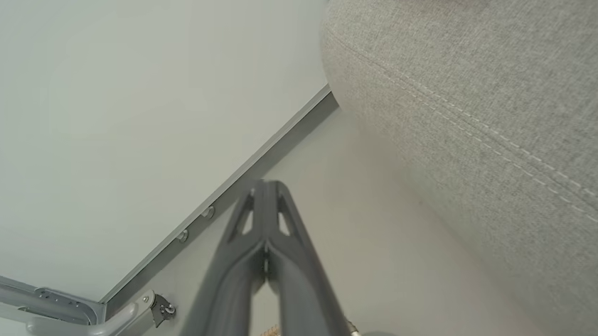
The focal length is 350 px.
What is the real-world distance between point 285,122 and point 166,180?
30.7 cm

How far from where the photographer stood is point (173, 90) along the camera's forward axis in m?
0.679

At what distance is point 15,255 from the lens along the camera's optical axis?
771mm

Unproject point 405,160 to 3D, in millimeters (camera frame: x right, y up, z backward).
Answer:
(86, 6, -303)

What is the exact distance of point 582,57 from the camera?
17.7 cm

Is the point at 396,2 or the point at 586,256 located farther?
the point at 396,2

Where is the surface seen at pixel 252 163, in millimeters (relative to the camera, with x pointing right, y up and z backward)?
(-112, 14, -848)

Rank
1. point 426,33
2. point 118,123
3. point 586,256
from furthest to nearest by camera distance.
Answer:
1. point 118,123
2. point 426,33
3. point 586,256

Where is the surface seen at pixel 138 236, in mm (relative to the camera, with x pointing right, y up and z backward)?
(-416, -177, -865)

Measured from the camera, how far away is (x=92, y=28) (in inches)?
22.34

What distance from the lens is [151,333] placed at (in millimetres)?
881

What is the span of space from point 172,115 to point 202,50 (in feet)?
0.482

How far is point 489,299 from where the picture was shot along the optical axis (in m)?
0.480

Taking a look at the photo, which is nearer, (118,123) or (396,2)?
(396,2)

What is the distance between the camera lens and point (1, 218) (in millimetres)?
702

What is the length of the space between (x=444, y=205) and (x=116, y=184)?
2.312ft

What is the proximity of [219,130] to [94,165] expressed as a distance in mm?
278

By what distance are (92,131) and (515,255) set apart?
71.5 cm

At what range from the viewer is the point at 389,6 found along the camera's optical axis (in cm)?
29.9

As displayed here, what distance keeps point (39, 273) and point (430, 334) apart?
922 millimetres

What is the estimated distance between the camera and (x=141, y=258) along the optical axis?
0.917 meters

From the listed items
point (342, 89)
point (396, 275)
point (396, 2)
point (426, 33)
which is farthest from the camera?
point (396, 275)

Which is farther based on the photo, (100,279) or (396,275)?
(100,279)
